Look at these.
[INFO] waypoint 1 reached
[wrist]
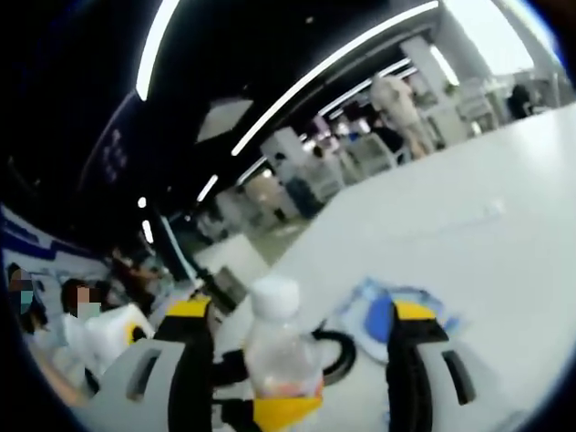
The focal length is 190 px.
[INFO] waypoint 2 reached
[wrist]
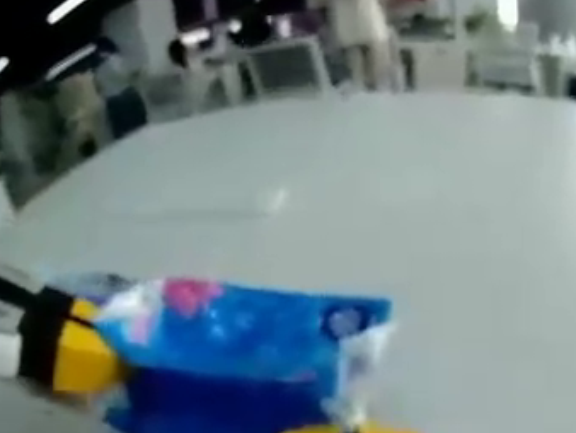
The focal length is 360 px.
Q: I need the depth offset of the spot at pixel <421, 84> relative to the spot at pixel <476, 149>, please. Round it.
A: 223 centimetres
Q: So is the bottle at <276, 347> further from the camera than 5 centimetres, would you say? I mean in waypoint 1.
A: Yes
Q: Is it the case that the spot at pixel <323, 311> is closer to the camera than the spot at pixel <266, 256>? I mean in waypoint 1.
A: Yes
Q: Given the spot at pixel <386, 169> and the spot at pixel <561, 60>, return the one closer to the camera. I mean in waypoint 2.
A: The spot at pixel <386, 169>
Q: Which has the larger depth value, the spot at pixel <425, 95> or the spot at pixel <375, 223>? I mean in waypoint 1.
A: The spot at pixel <425, 95>
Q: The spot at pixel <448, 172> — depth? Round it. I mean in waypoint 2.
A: 38 centimetres
